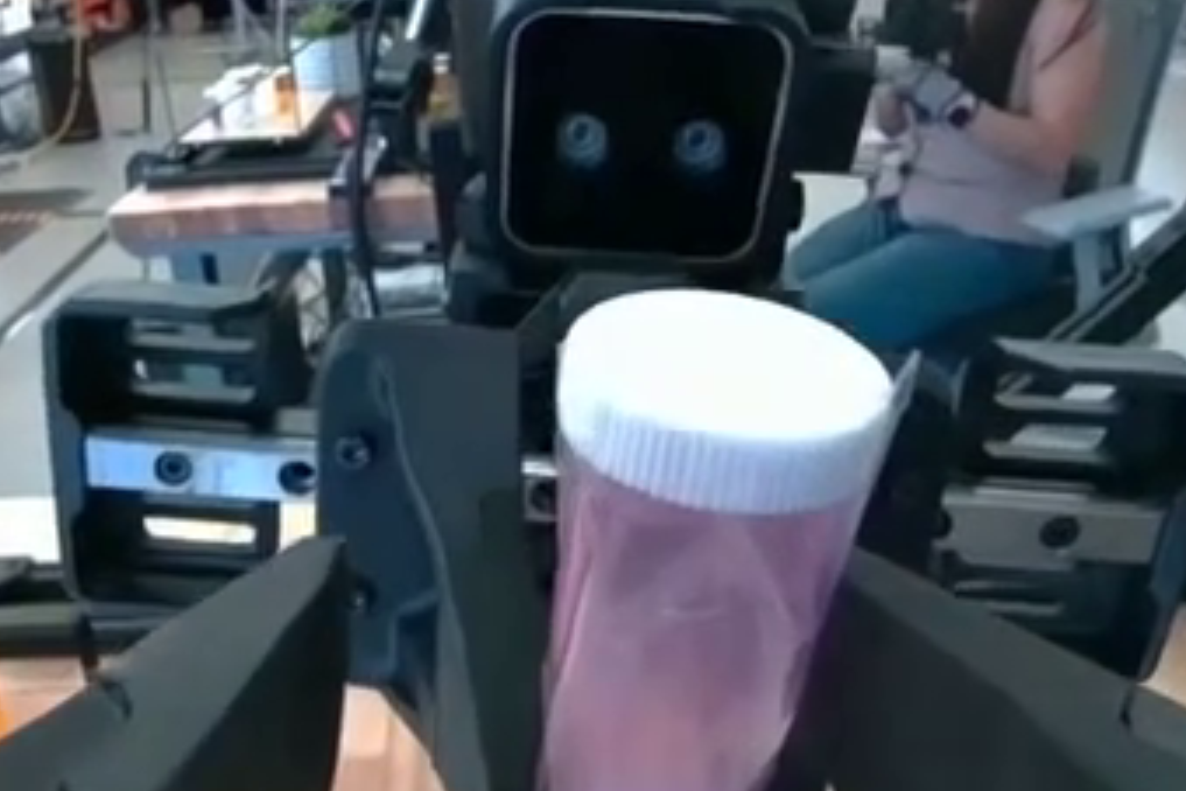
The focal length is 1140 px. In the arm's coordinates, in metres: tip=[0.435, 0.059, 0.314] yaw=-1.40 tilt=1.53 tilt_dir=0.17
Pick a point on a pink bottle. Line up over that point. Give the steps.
Pink bottle: pixel (729, 404)
Going straight down, the gripper lands at: (594, 595)
Gap right in the image ≈ 0.010 m
Gap up in the image ≈ -0.019 m (as if seen from straight overhead; perspective puts the point's pixel above the landing spot)
Image right, in the arm's axes = (cos(yaw), sin(yaw)) = (cos(-1.40), sin(-1.40)) = (0.170, -0.985)
Image up, in the arm's axes = (-sin(yaw), cos(yaw)) = (0.985, 0.170)
Move = gap right · image right + gap up · image up = 0.010 · (0.170, -0.985) + (-0.019) · (0.985, 0.170) = (-0.017, -0.013) m
New position = tip + move = (0.435, 0.059) + (-0.017, -0.013) = (0.418, 0.046) m
Length of the move = √((-0.017)² + (-0.013)²) = 0.021 m
Lined up already (within 0.02 m)? 0.021 ≥ 0.02, so no
